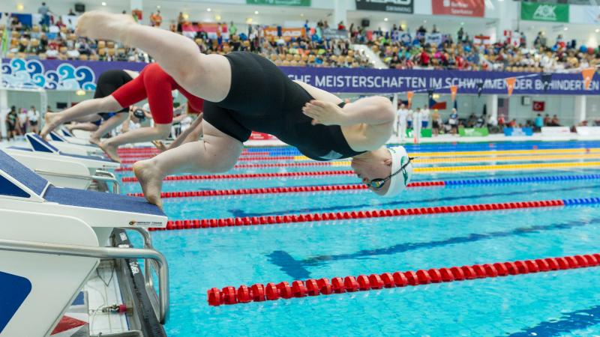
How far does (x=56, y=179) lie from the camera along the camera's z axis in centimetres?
375

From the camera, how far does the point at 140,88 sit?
15.6ft

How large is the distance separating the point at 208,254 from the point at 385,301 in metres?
1.45

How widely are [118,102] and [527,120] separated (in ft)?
83.7

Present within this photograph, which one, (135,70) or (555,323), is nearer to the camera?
(555,323)

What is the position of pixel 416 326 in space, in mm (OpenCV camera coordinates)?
(554, 753, 2539)

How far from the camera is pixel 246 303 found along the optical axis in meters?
2.88

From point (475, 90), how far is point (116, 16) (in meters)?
22.6

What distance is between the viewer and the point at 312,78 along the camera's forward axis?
66.1ft

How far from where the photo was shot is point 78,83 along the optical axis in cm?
1686

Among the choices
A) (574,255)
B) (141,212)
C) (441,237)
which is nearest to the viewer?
(141,212)

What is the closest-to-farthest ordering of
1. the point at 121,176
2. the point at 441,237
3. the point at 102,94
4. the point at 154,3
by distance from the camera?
the point at 441,237 < the point at 102,94 < the point at 121,176 < the point at 154,3

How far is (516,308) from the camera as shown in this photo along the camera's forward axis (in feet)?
9.09

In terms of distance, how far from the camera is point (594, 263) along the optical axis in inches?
141

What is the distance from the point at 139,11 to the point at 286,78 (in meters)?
22.5

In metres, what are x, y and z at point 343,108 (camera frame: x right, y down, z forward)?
(0.19, -0.27, 2.38)

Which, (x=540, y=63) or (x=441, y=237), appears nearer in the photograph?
(x=441, y=237)

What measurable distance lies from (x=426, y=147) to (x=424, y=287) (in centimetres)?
1263

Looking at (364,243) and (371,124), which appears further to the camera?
(364,243)

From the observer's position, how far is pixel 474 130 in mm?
22078

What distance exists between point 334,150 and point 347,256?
1.39 metres

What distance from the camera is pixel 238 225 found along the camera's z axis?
4.87m

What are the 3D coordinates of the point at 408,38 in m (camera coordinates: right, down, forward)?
(5.35, -6.43, 26.42)
